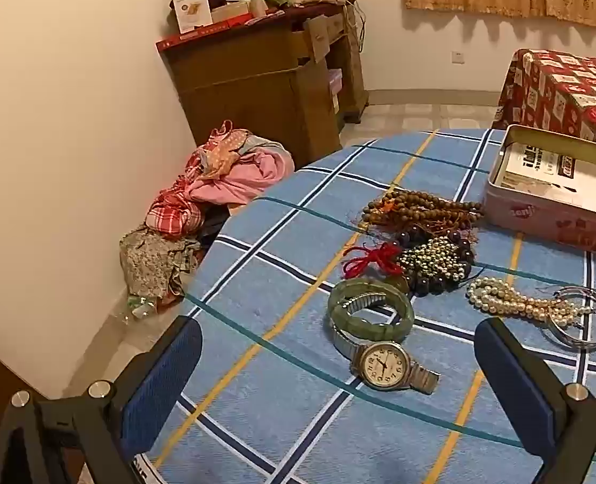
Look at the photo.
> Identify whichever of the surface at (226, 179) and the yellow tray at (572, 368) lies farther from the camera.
I don't see a yellow tray.
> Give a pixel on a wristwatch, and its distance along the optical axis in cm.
(384, 364), 21.2 cm
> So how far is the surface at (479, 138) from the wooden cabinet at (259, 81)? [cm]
95.6 cm
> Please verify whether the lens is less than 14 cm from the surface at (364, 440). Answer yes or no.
no
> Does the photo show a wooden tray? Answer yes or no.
no
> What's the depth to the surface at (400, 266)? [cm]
26.5 cm
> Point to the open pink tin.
(570, 225)
